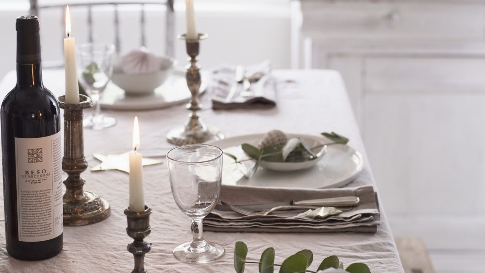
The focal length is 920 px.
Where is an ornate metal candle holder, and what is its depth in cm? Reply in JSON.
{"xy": [74, 167], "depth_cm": 122.5}
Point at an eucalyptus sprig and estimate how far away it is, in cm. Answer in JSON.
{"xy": [285, 151], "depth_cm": 138.3}
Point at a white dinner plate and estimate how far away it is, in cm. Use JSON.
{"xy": [311, 177], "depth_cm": 138.4}
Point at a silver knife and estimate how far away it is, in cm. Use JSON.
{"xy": [311, 202], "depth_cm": 126.3}
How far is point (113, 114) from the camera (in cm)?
174.5
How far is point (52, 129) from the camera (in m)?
1.095
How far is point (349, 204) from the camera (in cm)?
125.4
